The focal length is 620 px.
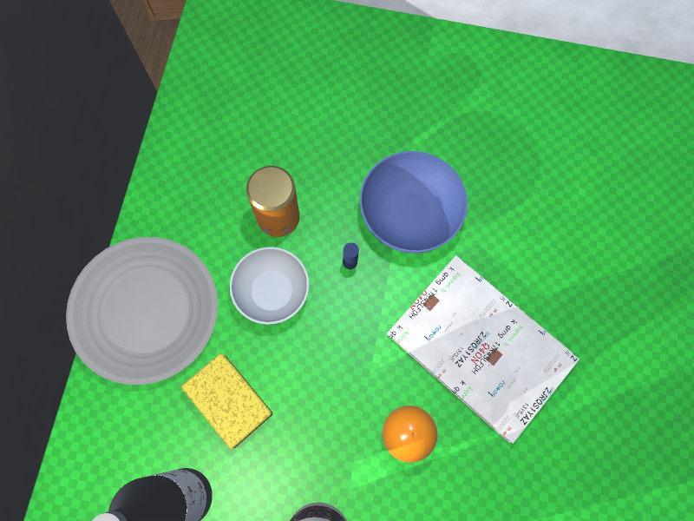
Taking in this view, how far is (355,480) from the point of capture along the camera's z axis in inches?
33.56

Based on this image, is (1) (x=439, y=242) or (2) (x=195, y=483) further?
(1) (x=439, y=242)

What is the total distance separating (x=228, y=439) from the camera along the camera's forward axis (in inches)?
32.87

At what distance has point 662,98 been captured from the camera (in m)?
1.020

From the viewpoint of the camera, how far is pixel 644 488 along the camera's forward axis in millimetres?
856

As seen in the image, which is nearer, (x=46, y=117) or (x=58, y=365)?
(x=46, y=117)

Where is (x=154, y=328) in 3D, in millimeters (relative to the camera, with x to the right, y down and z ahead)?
(-279, 99, 900)

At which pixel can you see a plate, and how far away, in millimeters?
[141, 311], 906 millimeters

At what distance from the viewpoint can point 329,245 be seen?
3.091ft

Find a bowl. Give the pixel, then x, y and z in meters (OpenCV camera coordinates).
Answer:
(413, 201), at (0.103, -0.091, 0.959)

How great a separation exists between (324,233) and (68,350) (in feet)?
2.373

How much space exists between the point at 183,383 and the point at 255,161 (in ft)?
1.167

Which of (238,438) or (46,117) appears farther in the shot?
(46,117)

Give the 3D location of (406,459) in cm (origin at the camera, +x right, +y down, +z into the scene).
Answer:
(7.8, 26.1, 81.4)

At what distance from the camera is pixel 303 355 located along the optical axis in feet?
2.942

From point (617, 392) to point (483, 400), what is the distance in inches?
7.80

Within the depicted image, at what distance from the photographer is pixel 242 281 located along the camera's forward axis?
0.909m

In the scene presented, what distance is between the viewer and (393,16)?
3.455 ft

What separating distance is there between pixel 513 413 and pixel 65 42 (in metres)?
0.969
